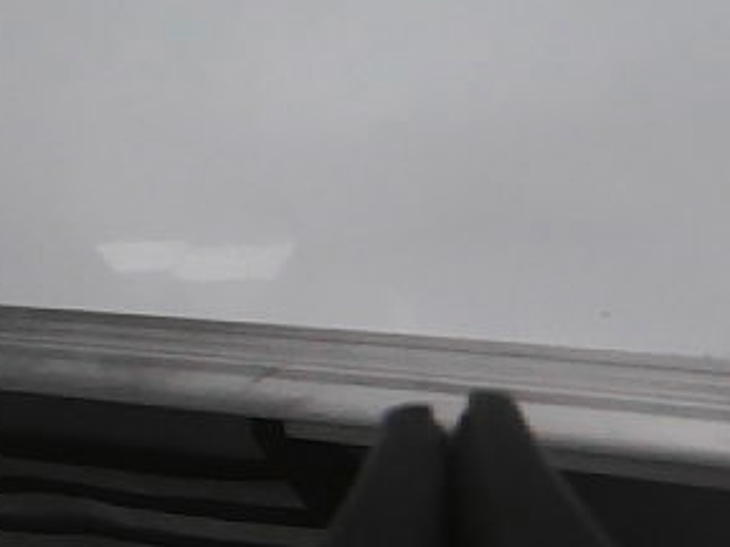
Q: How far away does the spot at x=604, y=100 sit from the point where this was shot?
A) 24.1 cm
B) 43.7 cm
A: A)
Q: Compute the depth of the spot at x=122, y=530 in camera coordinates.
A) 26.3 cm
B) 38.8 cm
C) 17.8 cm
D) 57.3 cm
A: D)
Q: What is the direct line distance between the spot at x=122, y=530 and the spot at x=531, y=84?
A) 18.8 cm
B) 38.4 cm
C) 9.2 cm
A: B)
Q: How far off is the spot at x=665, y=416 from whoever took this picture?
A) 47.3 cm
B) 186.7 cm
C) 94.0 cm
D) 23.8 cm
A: D)
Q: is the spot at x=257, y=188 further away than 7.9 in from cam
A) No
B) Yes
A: B)
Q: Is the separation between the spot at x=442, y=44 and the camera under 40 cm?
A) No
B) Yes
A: B)
